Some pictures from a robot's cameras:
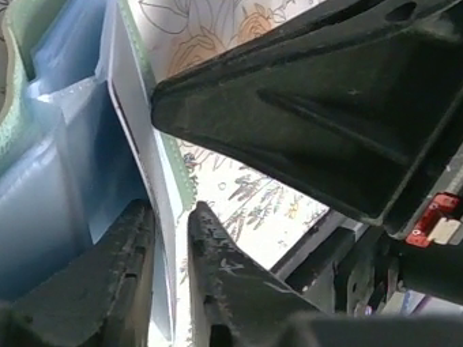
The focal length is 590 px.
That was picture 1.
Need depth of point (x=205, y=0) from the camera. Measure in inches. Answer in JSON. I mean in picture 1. {"value_in": 8.2}
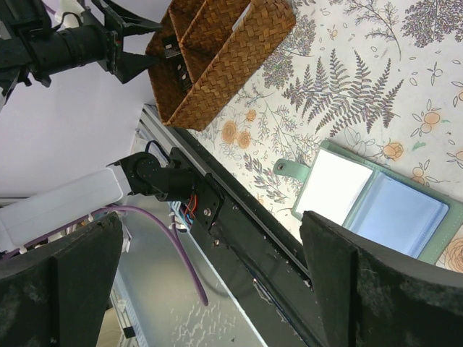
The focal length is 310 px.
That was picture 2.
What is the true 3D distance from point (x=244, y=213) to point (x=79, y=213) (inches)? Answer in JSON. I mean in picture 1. {"value_in": 5.0}
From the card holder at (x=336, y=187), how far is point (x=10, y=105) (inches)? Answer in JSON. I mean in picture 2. {"value_in": 25.9}
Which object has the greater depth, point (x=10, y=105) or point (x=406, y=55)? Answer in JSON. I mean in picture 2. {"value": "point (x=10, y=105)"}
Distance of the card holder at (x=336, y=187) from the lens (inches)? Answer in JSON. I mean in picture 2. {"value_in": 14.0}
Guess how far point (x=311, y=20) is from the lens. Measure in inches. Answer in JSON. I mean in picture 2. {"value_in": 16.1}
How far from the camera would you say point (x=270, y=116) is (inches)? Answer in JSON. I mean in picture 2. {"value_in": 18.0}
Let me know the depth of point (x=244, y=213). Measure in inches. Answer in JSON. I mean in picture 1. {"value_in": 10.4}
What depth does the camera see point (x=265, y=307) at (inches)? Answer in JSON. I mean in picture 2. {"value_in": 17.3}
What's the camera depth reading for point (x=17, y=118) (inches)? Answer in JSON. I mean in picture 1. {"value_in": 5.1}
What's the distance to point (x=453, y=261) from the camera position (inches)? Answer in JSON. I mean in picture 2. {"value_in": 11.1}
